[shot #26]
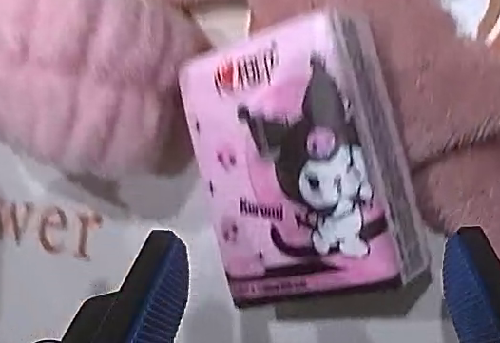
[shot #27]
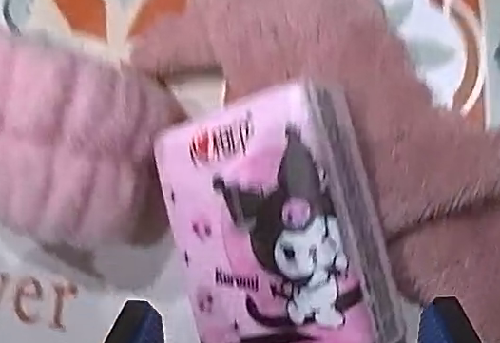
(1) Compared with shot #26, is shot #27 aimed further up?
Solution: yes
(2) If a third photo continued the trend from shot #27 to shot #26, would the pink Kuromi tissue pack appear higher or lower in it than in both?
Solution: higher
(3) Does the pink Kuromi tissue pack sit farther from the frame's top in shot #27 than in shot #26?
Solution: yes
